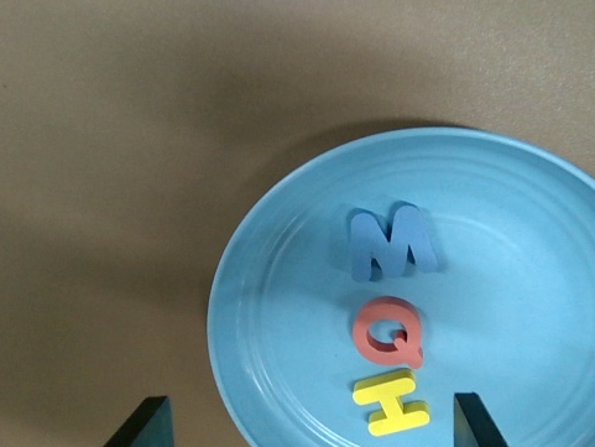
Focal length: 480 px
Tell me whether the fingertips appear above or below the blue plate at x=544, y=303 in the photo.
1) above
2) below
2
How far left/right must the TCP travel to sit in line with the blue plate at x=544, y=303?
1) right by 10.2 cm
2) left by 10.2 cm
1
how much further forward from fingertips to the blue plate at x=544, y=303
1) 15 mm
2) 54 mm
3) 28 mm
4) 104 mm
2
